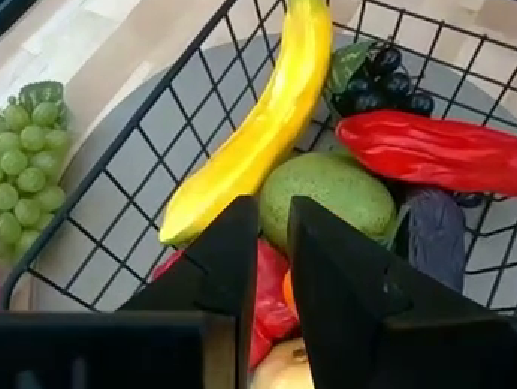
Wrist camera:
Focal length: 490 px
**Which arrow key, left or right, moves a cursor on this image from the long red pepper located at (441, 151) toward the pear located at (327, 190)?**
left

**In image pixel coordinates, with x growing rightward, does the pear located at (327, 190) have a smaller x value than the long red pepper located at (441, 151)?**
yes

